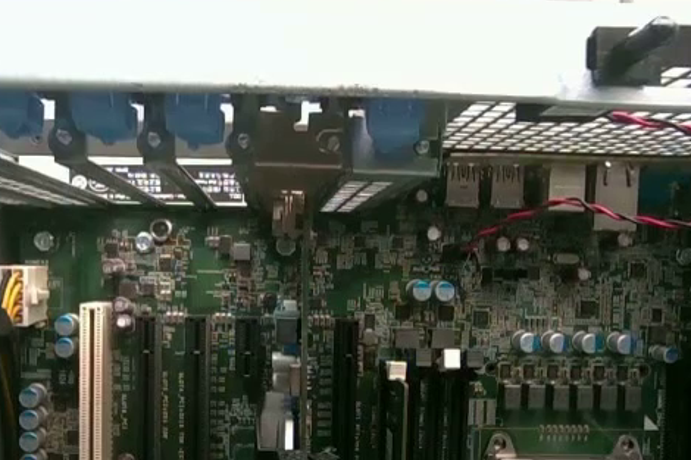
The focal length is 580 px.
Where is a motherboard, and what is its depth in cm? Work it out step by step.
Position in the image: (457, 372)
Edges: (22, 350), (665, 378)
Apparent size = √((665 − 22)² + (378 − 350)²) = 644 px
Actual size ≈ 27.3 cm
Depth = focal length × actual size ÷ apparent size = 580 × 27.3 ÷ 644 = 24.6 cm
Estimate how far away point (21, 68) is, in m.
0.089
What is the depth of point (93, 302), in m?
0.240
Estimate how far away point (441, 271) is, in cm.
24.3
